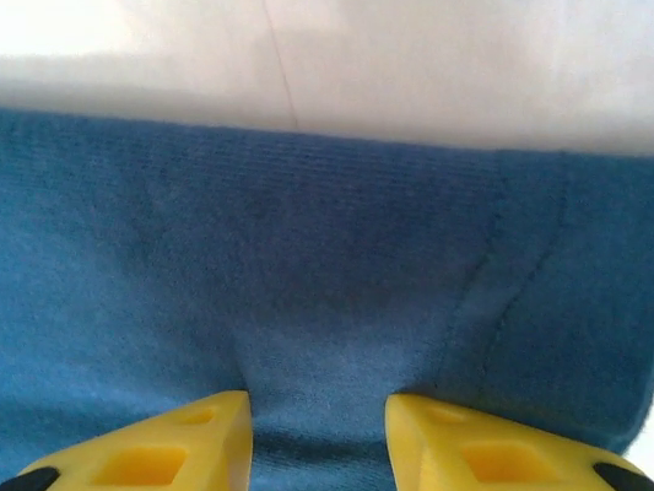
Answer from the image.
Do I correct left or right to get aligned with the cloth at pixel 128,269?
Left
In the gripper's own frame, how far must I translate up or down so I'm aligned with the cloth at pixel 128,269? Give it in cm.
Up by 2.9 centimetres
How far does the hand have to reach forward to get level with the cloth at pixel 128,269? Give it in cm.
0.5 centimetres
